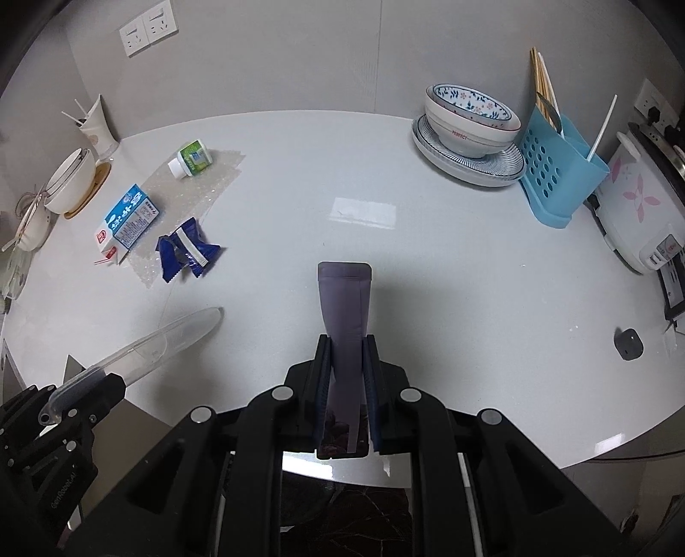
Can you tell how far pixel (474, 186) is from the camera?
13.5in

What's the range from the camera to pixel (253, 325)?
9.8in

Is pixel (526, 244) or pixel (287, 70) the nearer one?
Pixel (526, 244)

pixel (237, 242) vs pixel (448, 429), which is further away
Pixel (237, 242)

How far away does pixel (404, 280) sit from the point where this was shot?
10.7in

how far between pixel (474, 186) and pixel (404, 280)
7.9in

